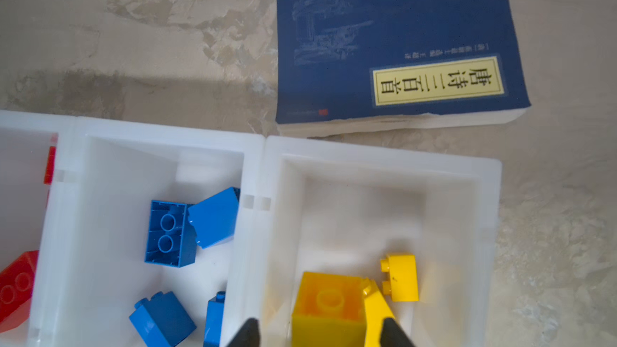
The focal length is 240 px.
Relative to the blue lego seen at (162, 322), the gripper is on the right.
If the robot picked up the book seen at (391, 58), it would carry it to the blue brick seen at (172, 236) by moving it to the left in the frame.
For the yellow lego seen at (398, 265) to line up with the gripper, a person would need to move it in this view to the left.
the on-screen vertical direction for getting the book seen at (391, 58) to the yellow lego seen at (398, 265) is down
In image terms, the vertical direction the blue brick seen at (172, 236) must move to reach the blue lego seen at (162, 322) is down.
